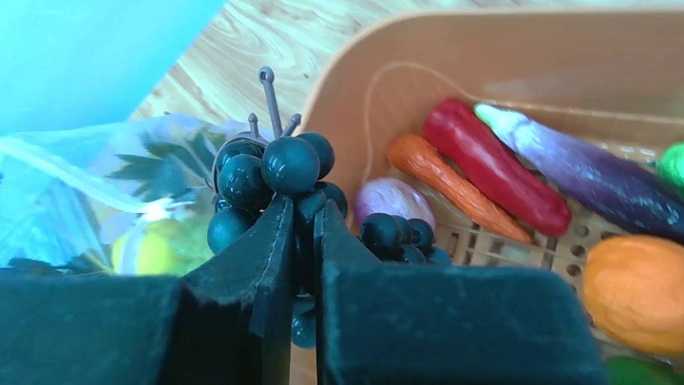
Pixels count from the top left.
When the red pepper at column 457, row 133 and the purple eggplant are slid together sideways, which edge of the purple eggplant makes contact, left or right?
left
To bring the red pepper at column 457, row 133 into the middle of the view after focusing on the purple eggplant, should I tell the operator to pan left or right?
left
